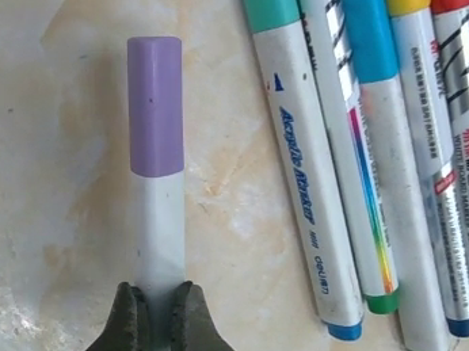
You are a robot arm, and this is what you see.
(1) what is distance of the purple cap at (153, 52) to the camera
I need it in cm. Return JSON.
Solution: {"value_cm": 12.4}
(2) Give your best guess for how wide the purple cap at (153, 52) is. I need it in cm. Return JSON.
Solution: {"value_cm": 1.2}
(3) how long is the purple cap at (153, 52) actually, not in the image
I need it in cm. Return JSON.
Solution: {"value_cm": 3.0}
